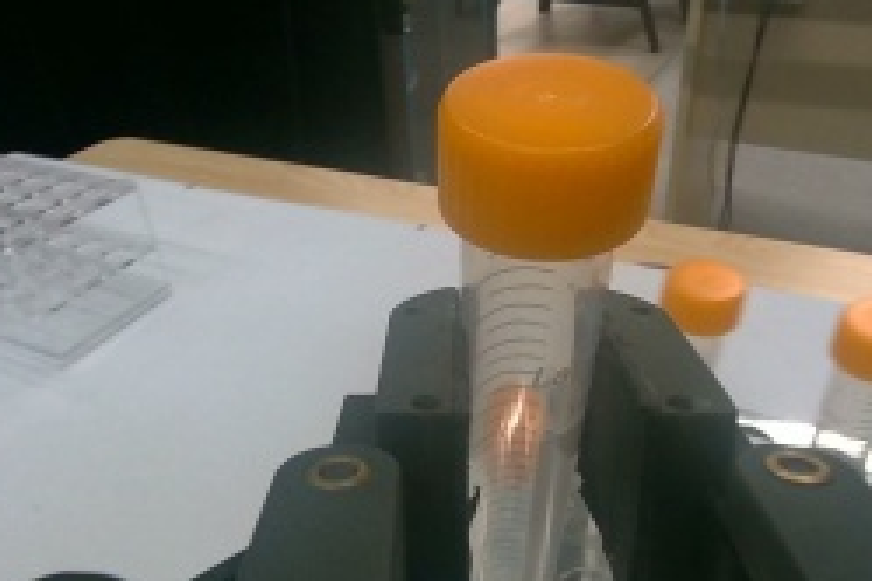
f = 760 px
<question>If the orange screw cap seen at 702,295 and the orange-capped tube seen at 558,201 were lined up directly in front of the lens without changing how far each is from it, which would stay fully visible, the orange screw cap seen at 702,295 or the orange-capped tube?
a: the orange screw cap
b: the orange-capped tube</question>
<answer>b</answer>
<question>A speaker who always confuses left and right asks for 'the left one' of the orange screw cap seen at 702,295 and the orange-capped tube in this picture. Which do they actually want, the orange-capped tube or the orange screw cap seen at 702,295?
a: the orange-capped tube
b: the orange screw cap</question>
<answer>b</answer>
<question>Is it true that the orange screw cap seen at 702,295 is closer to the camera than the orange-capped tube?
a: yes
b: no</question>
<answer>b</answer>
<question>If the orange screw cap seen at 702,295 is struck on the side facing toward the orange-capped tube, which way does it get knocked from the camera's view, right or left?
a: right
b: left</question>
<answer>a</answer>
